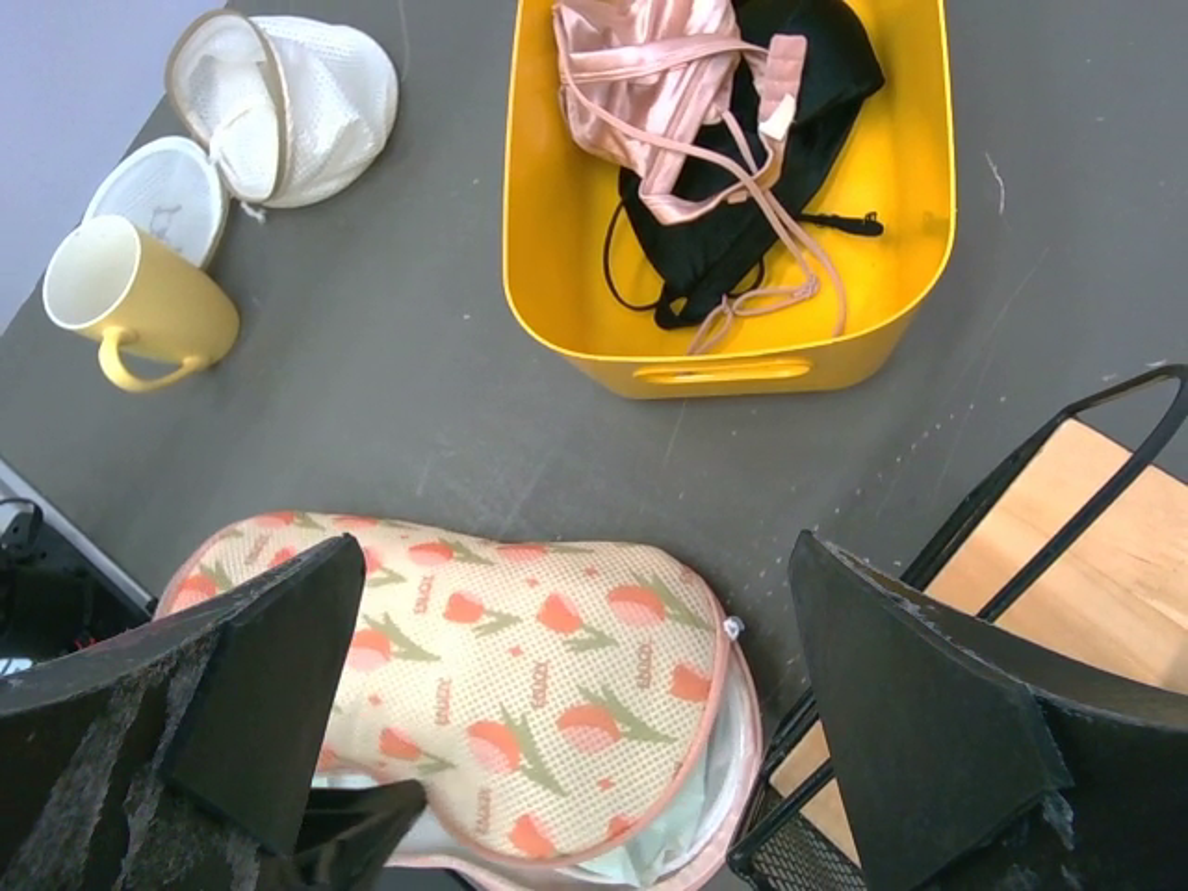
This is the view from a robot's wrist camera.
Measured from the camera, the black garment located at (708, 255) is 42.9 cm away.
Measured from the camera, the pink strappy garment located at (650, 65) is 40.3 cm away.
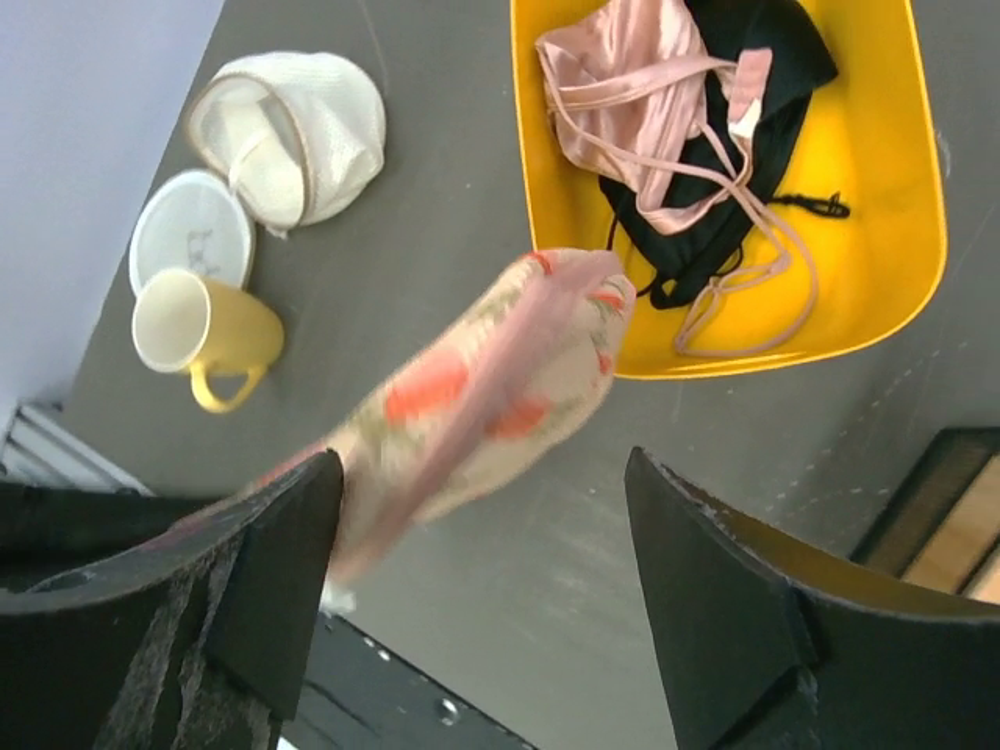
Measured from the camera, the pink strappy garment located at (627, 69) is 41.6 cm away.
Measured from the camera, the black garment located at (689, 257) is 42.4 cm away.
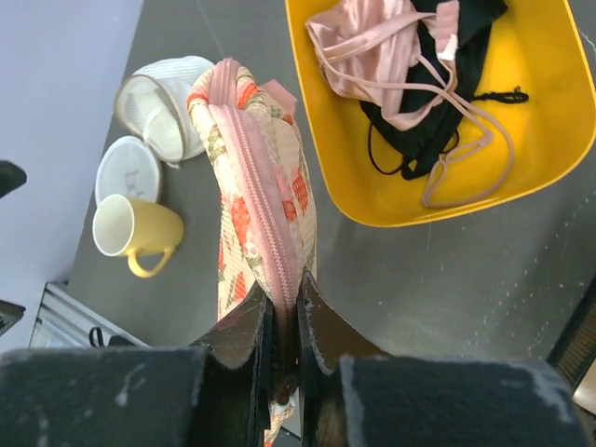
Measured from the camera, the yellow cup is 45.8 cm away.
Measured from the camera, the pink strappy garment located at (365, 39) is 35.4 cm away.
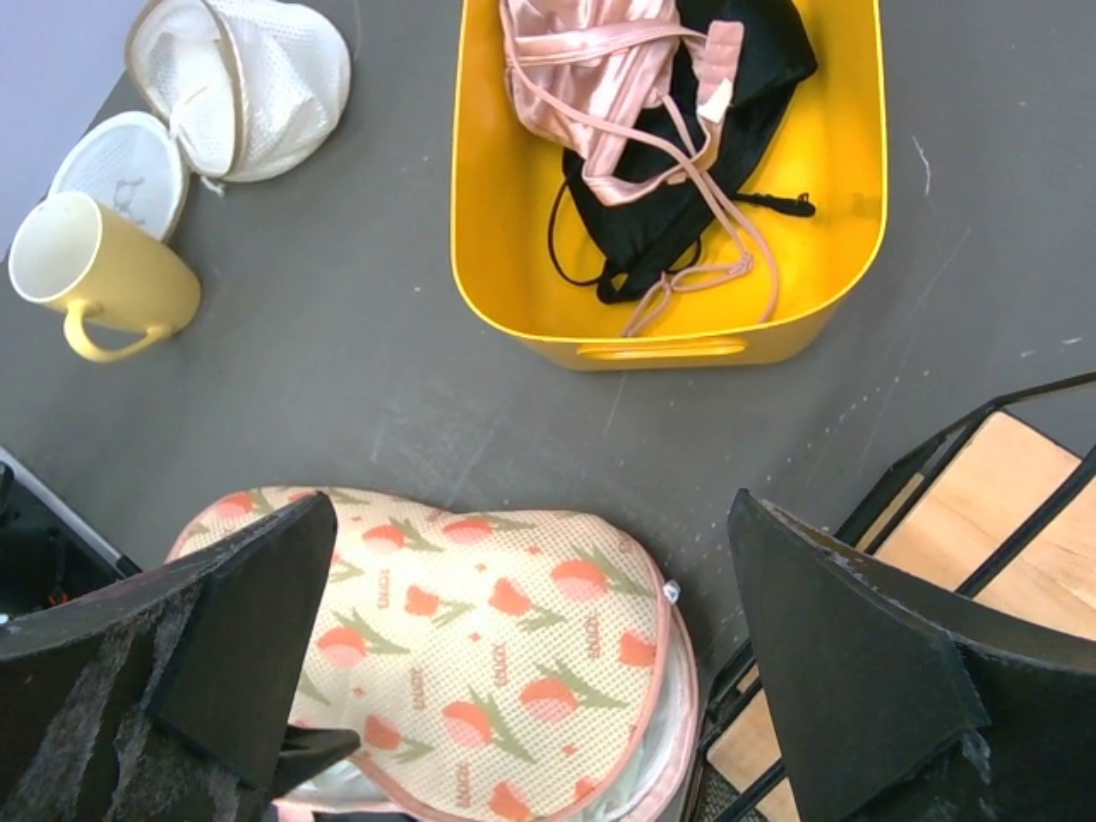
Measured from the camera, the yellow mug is 48.1 cm away.
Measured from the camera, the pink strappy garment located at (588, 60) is 38.8 cm away.
